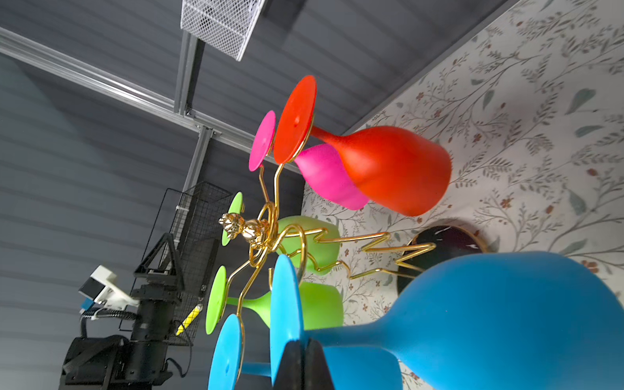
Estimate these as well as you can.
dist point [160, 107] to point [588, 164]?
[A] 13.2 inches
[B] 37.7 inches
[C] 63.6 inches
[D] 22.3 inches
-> B
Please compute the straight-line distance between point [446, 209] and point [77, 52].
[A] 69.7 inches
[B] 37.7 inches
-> B
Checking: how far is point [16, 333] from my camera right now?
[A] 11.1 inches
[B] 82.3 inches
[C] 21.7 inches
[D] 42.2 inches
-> C
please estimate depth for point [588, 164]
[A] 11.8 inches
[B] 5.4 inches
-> A
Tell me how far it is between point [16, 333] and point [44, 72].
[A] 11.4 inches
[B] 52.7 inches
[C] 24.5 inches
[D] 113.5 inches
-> C
